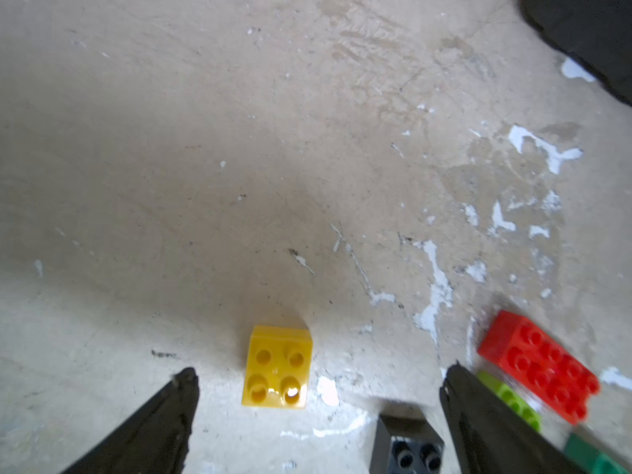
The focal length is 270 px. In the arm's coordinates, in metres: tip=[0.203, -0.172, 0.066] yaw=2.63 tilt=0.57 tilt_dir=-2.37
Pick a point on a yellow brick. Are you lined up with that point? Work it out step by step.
Yellow brick: at (276, 366)
Spot straight below the gripper: (313, 343)
Error right in the picture ≈ -0.019 m
Error up in the picture ≈ -0.009 m
Picture right, in the arm's axes = (cos(yaw), sin(yaw)) = (cos(2.63), sin(2.63)) = (-0.872, 0.490)
Picture up, in the arm's axes = (-sin(yaw), cos(yaw)) = (-0.490, -0.872)
Move = error right * picture right + error up * picture up = -0.019 * (-0.872, 0.490) + (-0.009) * (-0.490, -0.872) = (0.021, -0.001) m
Goal = tip + move = (0.203, -0.172) + (0.021, -0.001) = (0.224, -0.173) m
Distance to move = sqrt(0.021^2 + (-0.001)^2) = 0.021 m
Lined up (within 0.02 m)? 0.021 >= 0.02, so no
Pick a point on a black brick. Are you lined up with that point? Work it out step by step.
Black brick: at (406, 444)
Spot straight below the gripper: (313, 343)
Error right in the picture ≈ 0.049 m
Error up in the picture ≈ -0.051 m
Picture right, in the arm's axes = (cos(yaw), sin(yaw)) = (cos(2.63), sin(2.63)) = (-0.872, 0.490)
Picture up, in the arm's axes = (-sin(yaw), cos(yaw)) = (-0.490, -0.872)
Move = error right * picture right + error up * picture up = 0.049 * (-0.872, 0.490) + (-0.051) * (-0.490, -0.872) = (-0.018, 0.068) m
Goal = tip + move = (0.203, -0.172) + (-0.018, 0.068) = (0.185, -0.104) m
Distance to move = sqrt((-0.018)^2 + 0.068^2) = 0.070 m
Lined up (within 0.02 m)? 0.070 >= 0.02, so no
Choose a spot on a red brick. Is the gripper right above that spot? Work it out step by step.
Red brick: at (538, 365)
Spot straight below the gripper: (313, 343)
Error right in the picture ≈ 0.133 m
Error up in the picture ≈ -0.019 m
Picture right, in the arm's axes = (cos(yaw), sin(yaw)) = (cos(2.63), sin(2.63)) = (-0.872, 0.490)
Picture up, in the arm's axes = (-sin(yaw), cos(yaw)) = (-0.490, -0.872)
Move = error right * picture right + error up * picture up = 0.133 * (-0.872, 0.490) + (-0.019) * (-0.490, -0.872) = (-0.107, 0.082) m
Goal = tip + move = (0.203, -0.172) + (-0.107, 0.082) = (0.096, -0.090) m
Distance to move = sqrt((-0.107)^2 + 0.082^2) = 0.135 m
Lined up (within 0.02 m)? 0.135 >= 0.02, so no
